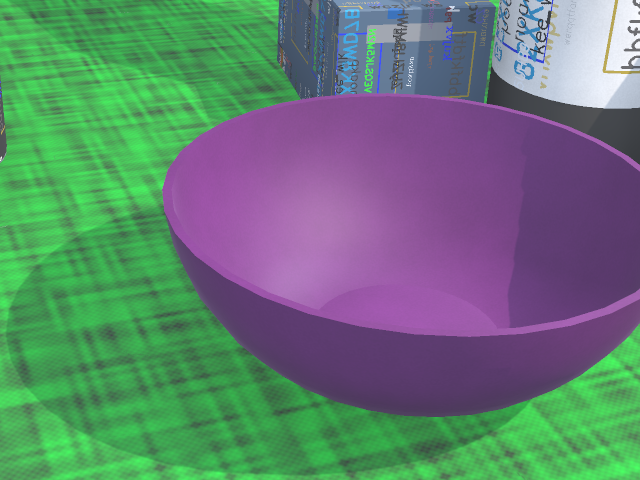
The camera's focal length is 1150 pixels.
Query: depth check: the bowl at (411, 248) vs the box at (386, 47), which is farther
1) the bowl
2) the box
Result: 2) the box
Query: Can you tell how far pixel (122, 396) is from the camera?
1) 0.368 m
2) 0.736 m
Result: 1) 0.368 m
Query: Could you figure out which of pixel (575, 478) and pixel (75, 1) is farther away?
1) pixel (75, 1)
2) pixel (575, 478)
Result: 1) pixel (75, 1)
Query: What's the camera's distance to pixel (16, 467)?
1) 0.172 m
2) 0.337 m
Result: 2) 0.337 m
